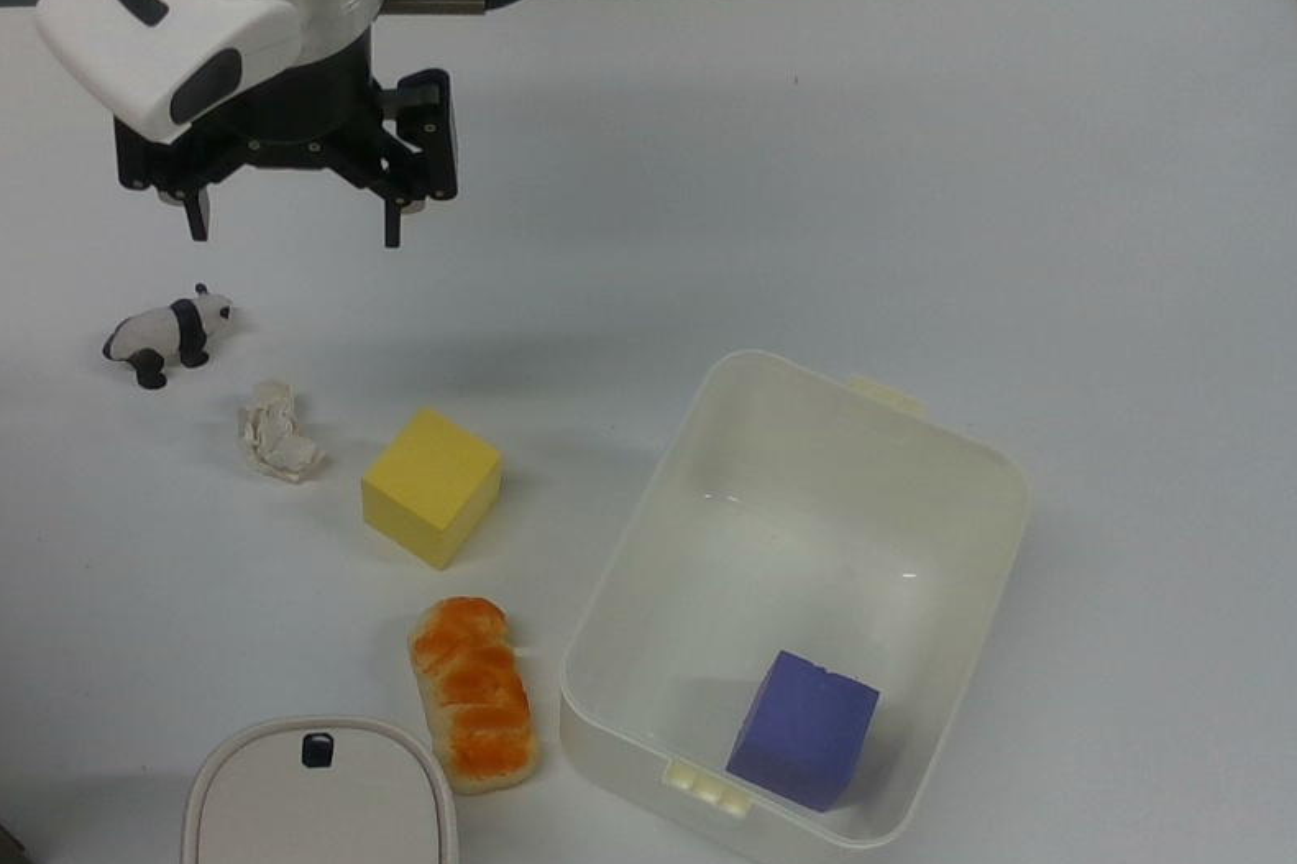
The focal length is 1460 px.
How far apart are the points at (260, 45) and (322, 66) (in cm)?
4.5
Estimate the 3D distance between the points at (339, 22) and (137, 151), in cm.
14.8
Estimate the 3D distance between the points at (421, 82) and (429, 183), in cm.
4.8
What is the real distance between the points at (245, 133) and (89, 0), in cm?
9.1
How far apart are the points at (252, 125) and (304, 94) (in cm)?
3.0
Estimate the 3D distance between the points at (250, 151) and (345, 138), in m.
0.041
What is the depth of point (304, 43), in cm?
52.8
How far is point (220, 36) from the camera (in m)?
0.502
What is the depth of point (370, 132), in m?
0.625
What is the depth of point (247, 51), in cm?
51.4
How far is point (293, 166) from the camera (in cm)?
64.9
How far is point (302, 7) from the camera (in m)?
0.511
